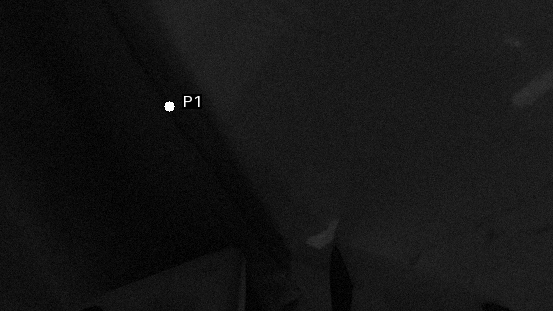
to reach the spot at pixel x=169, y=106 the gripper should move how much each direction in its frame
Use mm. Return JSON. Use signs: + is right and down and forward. {"right_mm": -25, "down_mm": -42, "forward_mm": 4}
